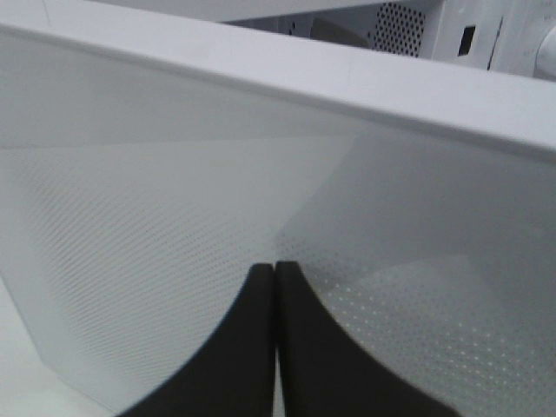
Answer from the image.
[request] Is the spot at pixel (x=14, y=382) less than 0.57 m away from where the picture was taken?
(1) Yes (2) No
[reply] (1) Yes
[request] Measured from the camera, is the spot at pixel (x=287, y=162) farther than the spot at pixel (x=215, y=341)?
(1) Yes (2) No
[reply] (1) Yes
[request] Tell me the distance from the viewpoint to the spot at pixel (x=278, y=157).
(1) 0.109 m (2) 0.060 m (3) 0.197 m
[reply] (1) 0.109 m
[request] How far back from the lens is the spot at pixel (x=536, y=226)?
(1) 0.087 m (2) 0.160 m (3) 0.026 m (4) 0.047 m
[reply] (1) 0.087 m
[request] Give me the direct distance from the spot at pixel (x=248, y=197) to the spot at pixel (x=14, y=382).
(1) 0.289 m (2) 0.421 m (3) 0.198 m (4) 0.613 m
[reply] (1) 0.289 m
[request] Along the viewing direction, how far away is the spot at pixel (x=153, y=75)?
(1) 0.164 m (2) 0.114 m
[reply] (2) 0.114 m
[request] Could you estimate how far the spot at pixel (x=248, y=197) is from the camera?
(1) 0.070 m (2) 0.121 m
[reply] (2) 0.121 m
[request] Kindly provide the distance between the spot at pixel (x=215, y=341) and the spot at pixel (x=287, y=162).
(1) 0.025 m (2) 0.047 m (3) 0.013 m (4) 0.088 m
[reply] (2) 0.047 m
